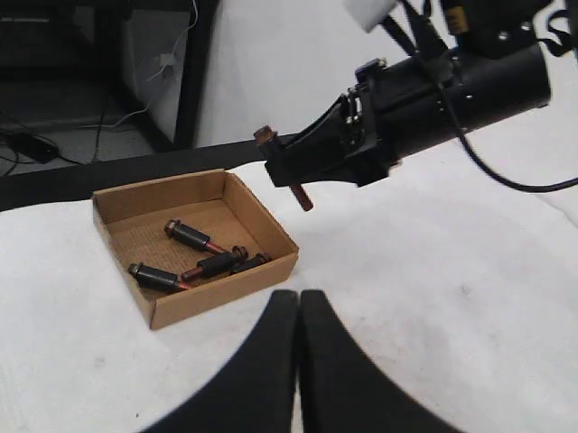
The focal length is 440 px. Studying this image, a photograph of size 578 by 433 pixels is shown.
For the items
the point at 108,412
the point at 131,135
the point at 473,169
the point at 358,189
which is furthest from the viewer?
the point at 131,135

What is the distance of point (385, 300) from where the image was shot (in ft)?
1.597

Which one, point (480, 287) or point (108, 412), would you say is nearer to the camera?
point (108, 412)

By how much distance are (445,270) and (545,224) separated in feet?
0.866

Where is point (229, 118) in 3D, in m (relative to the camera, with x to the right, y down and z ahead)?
(-0.196, -0.257, 1.458)

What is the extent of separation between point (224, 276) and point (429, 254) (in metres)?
0.272

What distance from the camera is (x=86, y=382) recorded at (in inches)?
13.39

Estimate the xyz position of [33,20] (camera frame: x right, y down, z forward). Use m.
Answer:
(-1.351, -0.935, 2.376)

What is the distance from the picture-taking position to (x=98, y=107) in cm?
195.3

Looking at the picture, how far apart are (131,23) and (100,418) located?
5.809ft

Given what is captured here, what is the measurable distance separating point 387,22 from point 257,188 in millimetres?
348

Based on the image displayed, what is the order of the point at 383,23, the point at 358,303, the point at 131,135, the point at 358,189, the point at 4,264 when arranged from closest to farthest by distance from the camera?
1. the point at 383,23
2. the point at 4,264
3. the point at 358,303
4. the point at 358,189
5. the point at 131,135

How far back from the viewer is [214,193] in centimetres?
54.3

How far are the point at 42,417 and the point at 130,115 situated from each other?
174.5cm

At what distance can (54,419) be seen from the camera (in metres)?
0.314

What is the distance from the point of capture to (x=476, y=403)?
1.356 ft

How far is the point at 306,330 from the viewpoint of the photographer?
9.5 centimetres

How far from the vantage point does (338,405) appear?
0.222 feet

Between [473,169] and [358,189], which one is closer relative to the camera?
[358,189]

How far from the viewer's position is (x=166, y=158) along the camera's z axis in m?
0.592

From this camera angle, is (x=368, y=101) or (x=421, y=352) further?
(x=421, y=352)

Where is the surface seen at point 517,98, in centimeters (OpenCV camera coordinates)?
(13.9, -6.0, 27.6)

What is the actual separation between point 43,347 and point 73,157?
1.471 metres
